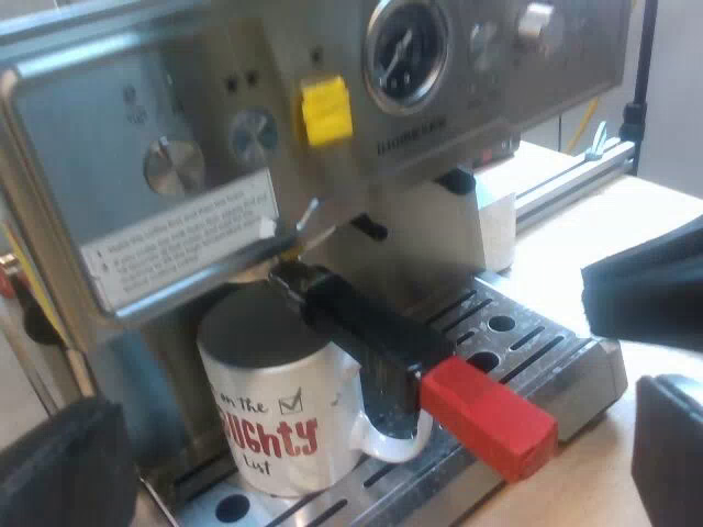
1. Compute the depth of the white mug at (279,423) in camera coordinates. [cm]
About 33.6 centimeters
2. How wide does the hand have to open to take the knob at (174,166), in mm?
About 20 millimeters
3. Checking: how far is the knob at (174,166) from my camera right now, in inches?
About 8.4 inches
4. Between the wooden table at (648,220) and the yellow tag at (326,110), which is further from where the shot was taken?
The wooden table
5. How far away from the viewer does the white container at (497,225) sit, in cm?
About 59.0 centimeters
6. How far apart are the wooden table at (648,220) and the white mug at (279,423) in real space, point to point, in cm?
About 48.1 centimeters
